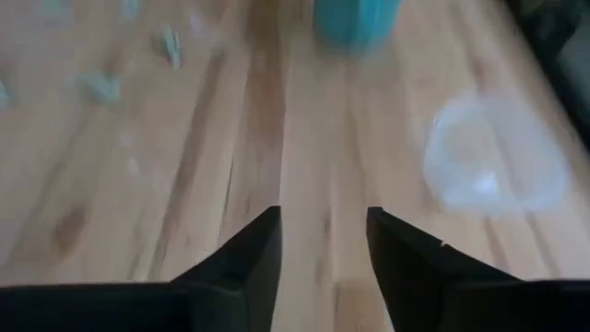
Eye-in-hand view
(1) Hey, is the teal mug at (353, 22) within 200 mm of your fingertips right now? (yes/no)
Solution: No
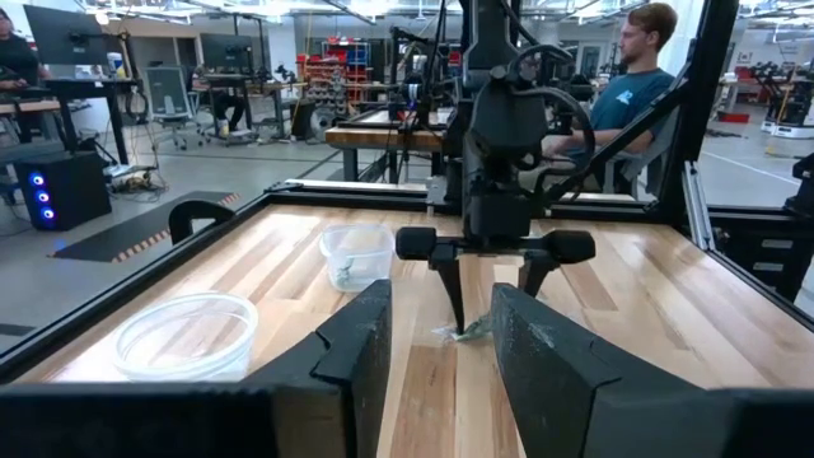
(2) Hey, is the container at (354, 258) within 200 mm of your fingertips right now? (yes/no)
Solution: No
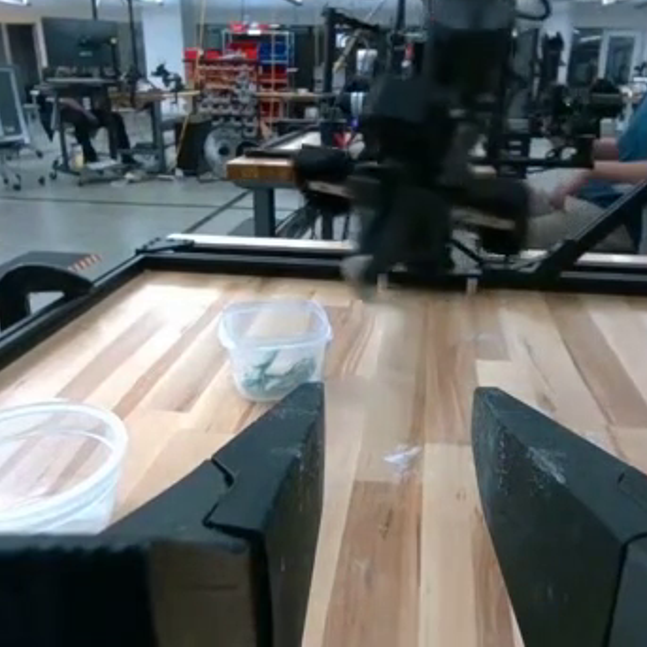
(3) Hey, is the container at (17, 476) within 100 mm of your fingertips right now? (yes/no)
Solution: No
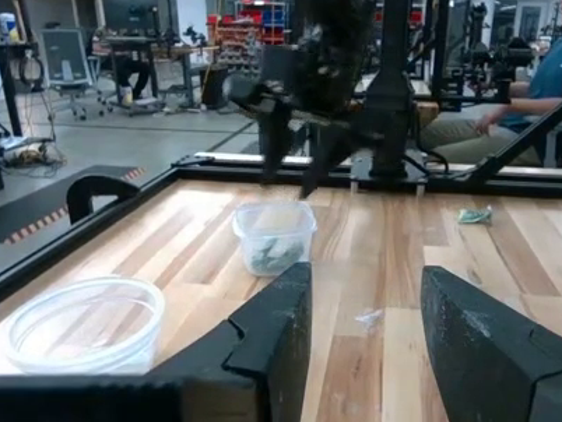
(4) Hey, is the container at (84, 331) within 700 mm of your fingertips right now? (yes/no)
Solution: Yes
